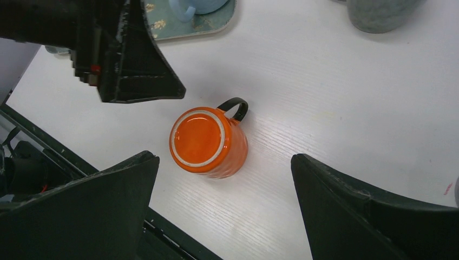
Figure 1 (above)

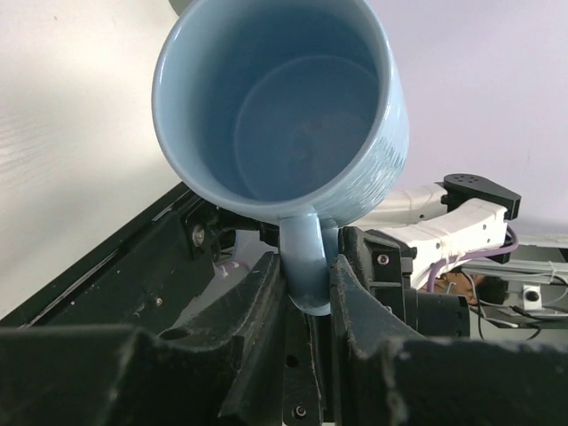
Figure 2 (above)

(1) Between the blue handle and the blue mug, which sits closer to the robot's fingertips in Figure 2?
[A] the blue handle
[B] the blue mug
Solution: A
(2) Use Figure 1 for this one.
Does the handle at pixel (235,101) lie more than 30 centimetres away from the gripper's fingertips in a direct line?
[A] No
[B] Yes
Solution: A
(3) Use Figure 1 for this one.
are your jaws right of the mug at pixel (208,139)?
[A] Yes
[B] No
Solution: A
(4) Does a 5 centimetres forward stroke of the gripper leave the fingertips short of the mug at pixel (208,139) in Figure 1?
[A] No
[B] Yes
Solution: B
